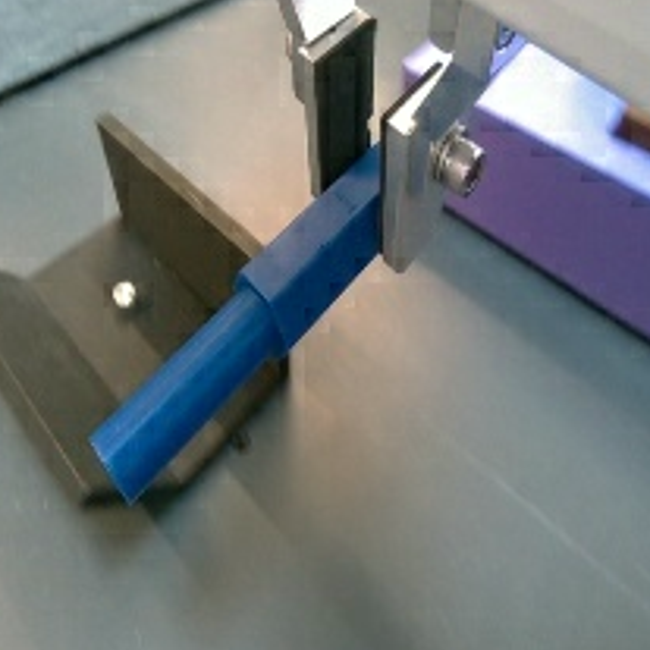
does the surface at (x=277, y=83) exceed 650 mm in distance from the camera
no
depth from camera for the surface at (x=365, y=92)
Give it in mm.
147 mm
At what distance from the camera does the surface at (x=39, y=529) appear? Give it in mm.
179 mm
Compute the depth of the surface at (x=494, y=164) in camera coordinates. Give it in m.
0.235 m
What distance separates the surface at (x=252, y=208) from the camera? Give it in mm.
272 mm
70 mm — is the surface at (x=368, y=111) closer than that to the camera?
no
